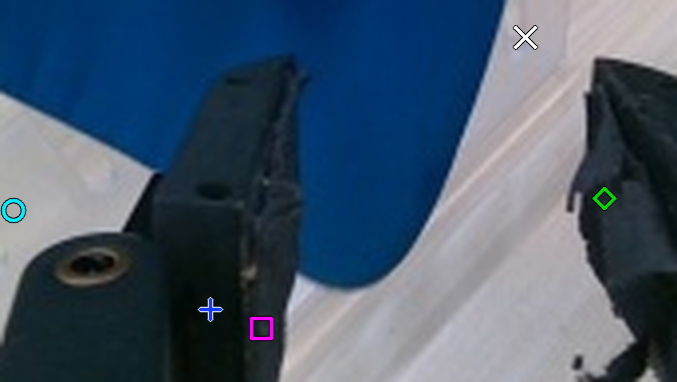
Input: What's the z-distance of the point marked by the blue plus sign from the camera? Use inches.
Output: 3.1 inches
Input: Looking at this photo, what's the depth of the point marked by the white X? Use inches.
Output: 10.3 inches
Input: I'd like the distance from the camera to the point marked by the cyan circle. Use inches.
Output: 9.3 inches
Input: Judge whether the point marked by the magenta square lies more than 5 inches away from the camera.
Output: no
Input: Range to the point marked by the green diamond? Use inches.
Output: 3.7 inches
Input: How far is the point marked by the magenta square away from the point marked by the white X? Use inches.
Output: 7.8 inches
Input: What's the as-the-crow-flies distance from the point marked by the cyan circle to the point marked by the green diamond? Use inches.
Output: 7.3 inches
